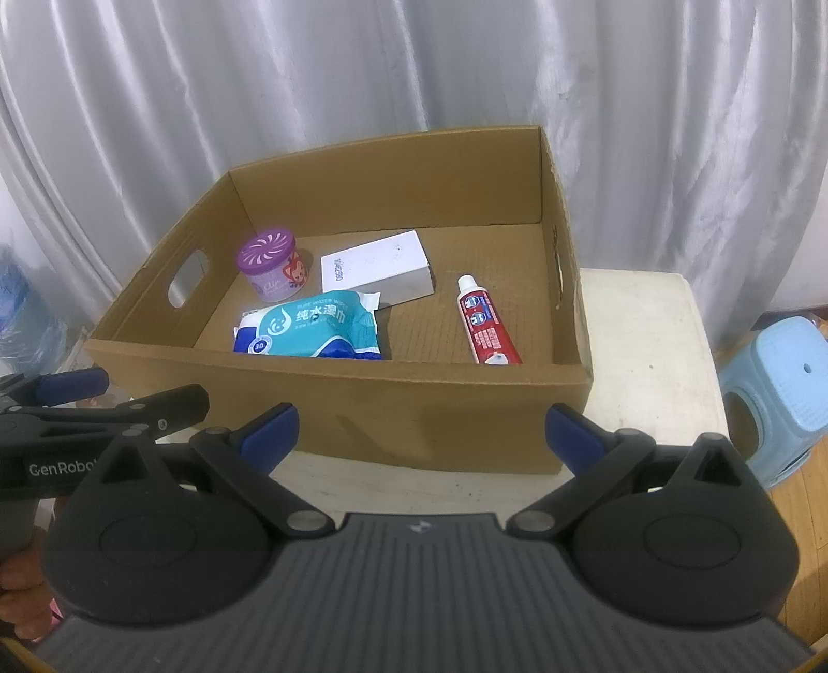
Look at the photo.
Actual length of the white carton seen at (375, 269), please. Round it. Reply in plain English. Answer: I'd put the white carton seen at (375, 269) at 0.09 m.
Depth-wise, the purple air-freshener can seen at (274, 263) or the red toothpaste tube seen at (486, 331): which comes first? Reply in plain English. Answer: Going with the red toothpaste tube.
Estimate the white carton seen at (375, 269)'s real width, not how big it looks in the image. Round it. Reply in plain English. Answer: Somewhere near 0.06 m.
What distance is the open cardboard box seen at (394, 408) from the camera at? Round it. Reply in plain English. Answer: It's roughly 0.17 m from the lens.
From where this photo was taken, how far away is the white table seen at (646, 336)? Round it. Reply in plain English. Answer: 0.28 m or so.
How far apart, point to point, are the red toothpaste tube seen at (486, 331) and the white carton seen at (375, 269)? Round it. Reply in plain English. Answer: About 0.10 m apart.
